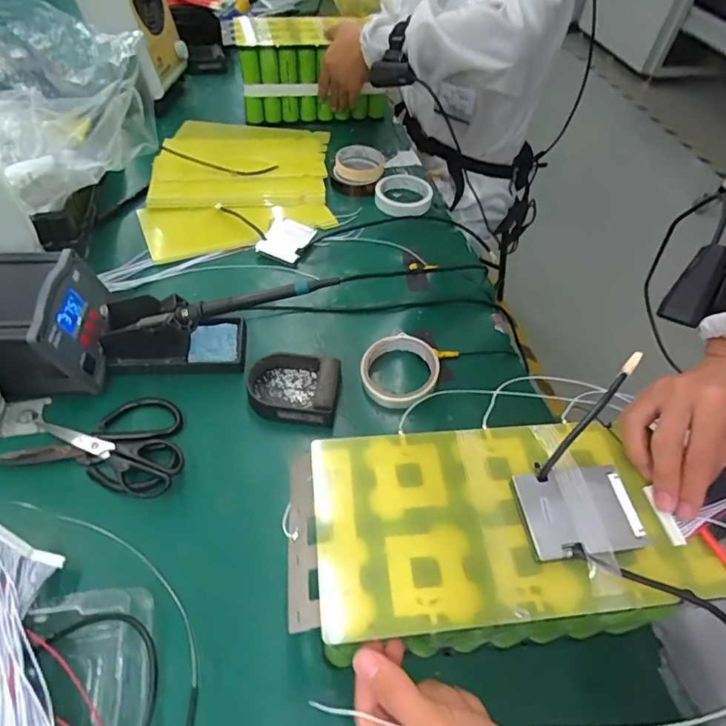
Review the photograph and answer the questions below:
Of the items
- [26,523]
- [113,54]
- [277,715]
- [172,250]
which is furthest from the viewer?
[172,250]

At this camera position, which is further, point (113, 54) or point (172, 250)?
point (172, 250)

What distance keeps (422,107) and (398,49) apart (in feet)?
0.993

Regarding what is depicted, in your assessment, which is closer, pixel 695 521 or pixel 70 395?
pixel 695 521

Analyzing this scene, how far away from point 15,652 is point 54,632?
0.133 feet

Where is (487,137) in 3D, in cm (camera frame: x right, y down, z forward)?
(25.4, -46.3, 101.2)

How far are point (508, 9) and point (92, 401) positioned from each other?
74.7cm

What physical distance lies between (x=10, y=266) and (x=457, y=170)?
0.861 meters

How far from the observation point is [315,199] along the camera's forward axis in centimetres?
78.6

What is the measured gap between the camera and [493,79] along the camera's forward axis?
725 millimetres

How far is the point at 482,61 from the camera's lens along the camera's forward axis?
0.720 meters

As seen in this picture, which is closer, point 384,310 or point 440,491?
point 440,491

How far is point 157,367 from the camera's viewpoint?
558 mm

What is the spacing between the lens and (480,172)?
108.7 centimetres

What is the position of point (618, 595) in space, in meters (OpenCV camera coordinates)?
(0.166, 0.151, 0.320)

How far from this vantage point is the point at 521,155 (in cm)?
113.7

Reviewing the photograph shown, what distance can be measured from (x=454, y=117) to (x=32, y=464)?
916 millimetres

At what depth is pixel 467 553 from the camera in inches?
13.16

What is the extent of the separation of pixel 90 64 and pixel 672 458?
0.759 meters

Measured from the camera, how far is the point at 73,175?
2.012 ft

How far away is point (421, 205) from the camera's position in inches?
30.86

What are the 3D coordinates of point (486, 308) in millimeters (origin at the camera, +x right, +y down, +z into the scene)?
(166, -73, 665)

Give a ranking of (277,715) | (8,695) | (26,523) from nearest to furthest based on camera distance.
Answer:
(8,695) → (277,715) → (26,523)
